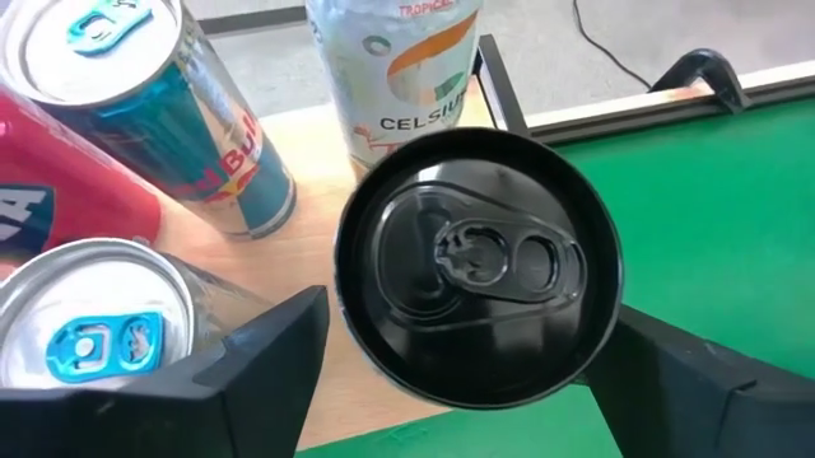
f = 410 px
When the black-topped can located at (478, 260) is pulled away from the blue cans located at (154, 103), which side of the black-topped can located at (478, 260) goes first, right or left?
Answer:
right
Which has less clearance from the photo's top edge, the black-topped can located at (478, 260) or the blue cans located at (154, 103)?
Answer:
the blue cans
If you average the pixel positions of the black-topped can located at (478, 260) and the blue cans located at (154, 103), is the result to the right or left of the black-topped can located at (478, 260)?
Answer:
left
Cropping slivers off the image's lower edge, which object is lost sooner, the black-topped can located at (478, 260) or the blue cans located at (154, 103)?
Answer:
the black-topped can
